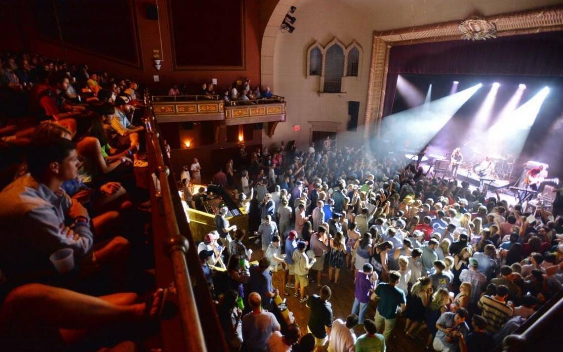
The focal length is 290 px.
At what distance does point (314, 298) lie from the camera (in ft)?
13.0

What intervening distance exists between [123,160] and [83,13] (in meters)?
11.7

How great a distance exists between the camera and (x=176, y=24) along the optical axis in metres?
12.4

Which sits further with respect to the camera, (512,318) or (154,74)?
(154,74)

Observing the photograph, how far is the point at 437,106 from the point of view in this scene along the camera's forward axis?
1498 centimetres

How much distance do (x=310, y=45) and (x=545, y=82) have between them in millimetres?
10330

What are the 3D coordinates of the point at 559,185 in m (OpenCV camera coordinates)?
(9.81, 0.32, 10.09)

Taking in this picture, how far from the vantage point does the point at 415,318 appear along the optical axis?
4699 mm

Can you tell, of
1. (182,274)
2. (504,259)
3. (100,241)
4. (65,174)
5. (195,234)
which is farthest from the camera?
(195,234)

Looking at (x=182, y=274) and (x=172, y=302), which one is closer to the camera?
(x=182, y=274)

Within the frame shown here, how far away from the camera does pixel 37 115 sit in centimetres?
384

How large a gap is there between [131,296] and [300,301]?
4.87 m

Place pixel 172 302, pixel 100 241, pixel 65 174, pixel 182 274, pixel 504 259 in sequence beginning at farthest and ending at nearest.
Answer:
1. pixel 504 259
2. pixel 100 241
3. pixel 65 174
4. pixel 172 302
5. pixel 182 274

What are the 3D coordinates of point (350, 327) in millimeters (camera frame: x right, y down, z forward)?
(863, 1876, 3561)

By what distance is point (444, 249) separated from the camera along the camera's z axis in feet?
17.4

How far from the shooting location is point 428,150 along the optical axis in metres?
15.7

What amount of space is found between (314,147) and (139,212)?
14967mm

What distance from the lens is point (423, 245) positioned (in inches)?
205

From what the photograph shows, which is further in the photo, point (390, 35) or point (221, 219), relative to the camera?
point (390, 35)

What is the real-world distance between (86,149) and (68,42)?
11.9 m

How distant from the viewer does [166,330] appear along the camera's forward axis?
4.32 ft

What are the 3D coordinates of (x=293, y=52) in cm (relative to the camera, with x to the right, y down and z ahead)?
(63, -673, 1559)

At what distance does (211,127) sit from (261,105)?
106 inches
